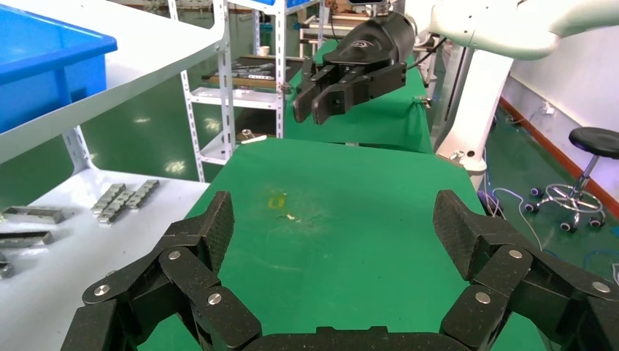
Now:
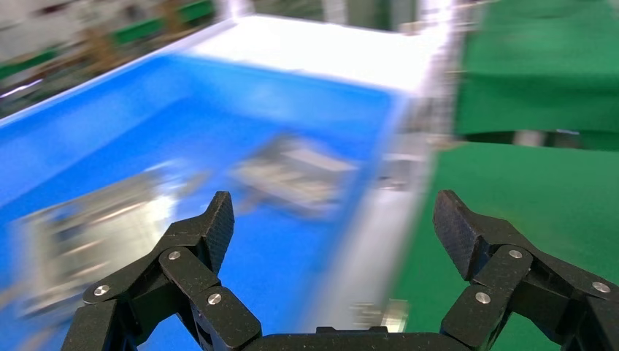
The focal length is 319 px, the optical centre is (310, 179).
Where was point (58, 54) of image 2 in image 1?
out of view
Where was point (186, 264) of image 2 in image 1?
on the gripper
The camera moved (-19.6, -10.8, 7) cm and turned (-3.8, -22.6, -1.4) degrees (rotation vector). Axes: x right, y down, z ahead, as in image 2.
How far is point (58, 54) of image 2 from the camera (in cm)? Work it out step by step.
In image 1: out of view, so can't triangulate
Estimated depth ≈ 220.8 cm
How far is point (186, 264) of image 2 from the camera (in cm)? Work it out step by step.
In image 1: it moves with the camera, so can't triangulate
Estimated depth ≈ 10.2 cm
